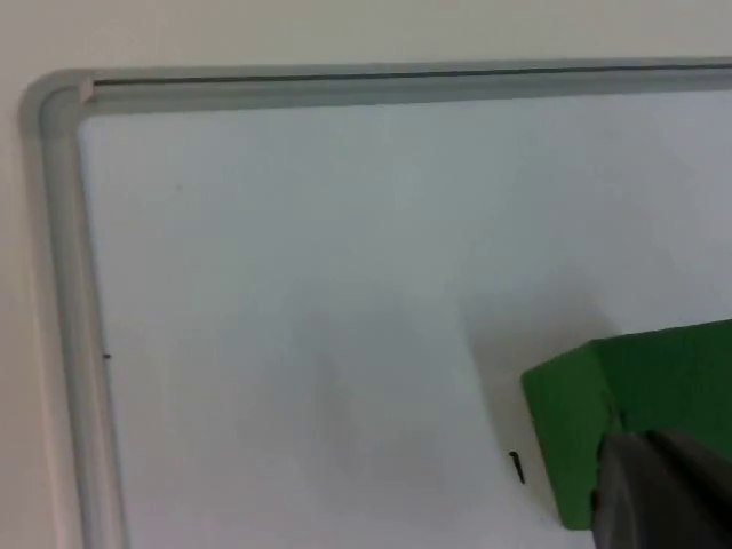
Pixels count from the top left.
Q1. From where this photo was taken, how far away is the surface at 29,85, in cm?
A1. It's 23.8 centimetres away.

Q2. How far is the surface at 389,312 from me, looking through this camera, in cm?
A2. That's 23.9 centimetres.

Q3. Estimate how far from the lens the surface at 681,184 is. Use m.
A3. 0.287 metres or so.

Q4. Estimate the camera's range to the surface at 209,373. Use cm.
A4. The surface at 209,373 sits about 21.9 centimetres away.

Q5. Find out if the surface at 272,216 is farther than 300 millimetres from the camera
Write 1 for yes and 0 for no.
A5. 0

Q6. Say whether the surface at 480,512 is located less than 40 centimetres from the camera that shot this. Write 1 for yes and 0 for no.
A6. 1

